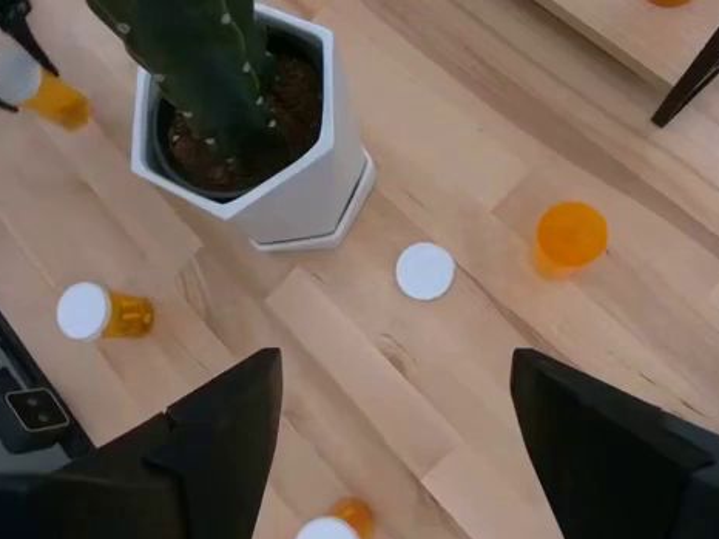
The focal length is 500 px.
The loose white cap seen at column 425, row 274 is where the uncapped orange bottle has to end up. Which way does it move, left or right?
[A] left
[B] right
A

Is the width of the loose white cap seen at column 425, row 274 shorter than 3 cm?
[A] Yes
[B] No
B

